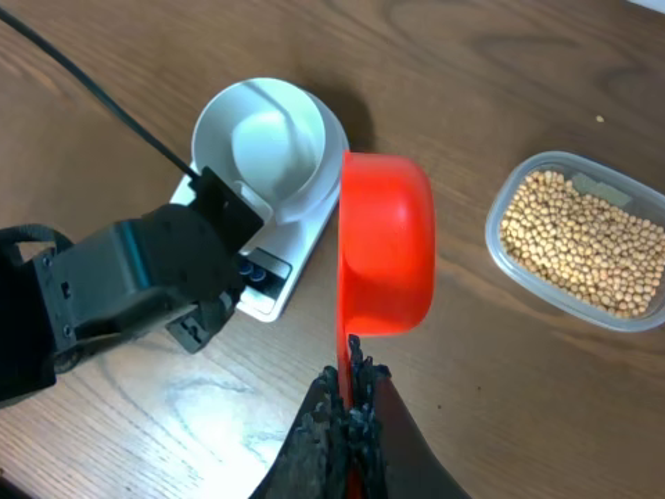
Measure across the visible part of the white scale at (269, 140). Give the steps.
True size: about 13.4 cm
Edge pixels: (193, 161), (323, 226)
Size in the image = sqrt((323 - 193)^2 + (226 - 161)^2) = 145 px
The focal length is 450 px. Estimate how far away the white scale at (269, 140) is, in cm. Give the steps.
Distance = focal length * true size / size in the image = 450 * 13.4 / 145 = 41.6 cm
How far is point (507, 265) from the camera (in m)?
0.37
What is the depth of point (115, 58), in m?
0.52
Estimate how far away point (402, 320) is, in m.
0.11
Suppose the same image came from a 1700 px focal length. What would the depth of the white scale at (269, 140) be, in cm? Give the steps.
Distance = focal length * true size / size in the image = 1700 * 13.4 / 145 = 157.1 cm
